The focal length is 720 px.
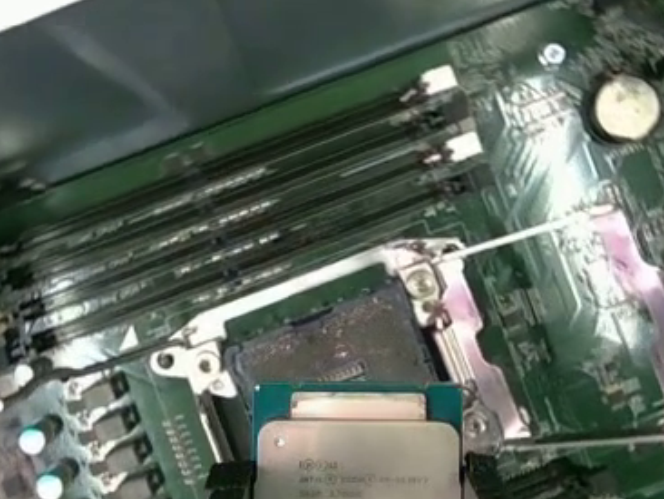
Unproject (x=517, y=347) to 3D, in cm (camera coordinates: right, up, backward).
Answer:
(5.8, -3.0, -22.7)

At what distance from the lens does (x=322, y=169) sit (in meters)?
0.220

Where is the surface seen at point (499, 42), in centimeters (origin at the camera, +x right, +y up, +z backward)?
(5.3, 6.5, -22.4)

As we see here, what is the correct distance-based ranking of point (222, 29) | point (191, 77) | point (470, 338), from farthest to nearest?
point (470, 338), point (191, 77), point (222, 29)

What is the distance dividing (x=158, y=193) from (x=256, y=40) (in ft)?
0.261

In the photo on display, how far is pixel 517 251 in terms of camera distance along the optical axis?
22.6cm

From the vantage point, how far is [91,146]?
19.7cm

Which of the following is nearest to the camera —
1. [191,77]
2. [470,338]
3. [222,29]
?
[222,29]

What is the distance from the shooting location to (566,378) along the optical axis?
0.228 m

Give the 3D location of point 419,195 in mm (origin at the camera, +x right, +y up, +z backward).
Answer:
(27, 17, -221)

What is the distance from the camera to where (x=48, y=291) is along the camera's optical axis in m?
0.220

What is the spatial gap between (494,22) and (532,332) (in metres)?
0.098

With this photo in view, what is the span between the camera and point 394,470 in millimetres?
152

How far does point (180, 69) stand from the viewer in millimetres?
154

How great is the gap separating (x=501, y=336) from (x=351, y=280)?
0.165 ft

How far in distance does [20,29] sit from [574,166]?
186mm

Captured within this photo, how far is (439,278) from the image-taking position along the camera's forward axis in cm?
21.9

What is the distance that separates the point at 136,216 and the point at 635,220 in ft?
0.513

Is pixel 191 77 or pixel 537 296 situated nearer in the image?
pixel 191 77

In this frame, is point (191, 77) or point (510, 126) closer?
point (191, 77)

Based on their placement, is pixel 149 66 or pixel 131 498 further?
pixel 131 498

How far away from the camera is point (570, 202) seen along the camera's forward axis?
0.742 ft

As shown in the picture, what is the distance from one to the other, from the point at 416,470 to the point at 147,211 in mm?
117
